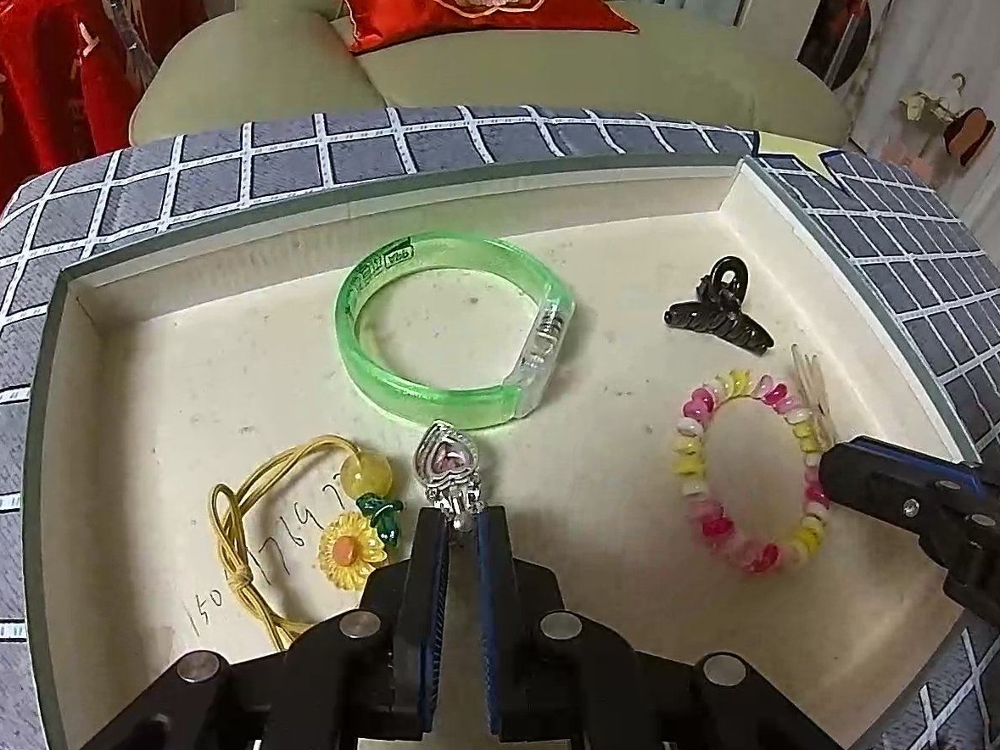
Q1. The yellow flower at x=353, y=549 needs to end up where the silver charm at x=447, y=457 is; how far left/right, up/down and forward/back should it go by the camera's axes? Give it in millimetres.
A1. 22 right, 20 up and 21 forward

Q2. State which way the green armchair at x=272, y=58 must move sideways for it to be horizontally centred in the photo.
A2. right

Q3. Does the silver charm at x=447, y=457 measure under 30 mm across?
A3. yes

Q4. Assuming the green armchair at x=272, y=58 stays put, should the yellow flower at x=353, y=549 be carried down or up in the picture to reach it?
A4. up

Q5. Relative to the camera, is the silver charm at x=447, y=457 closer or farther than the green armchair at x=272, y=58?
A5. closer

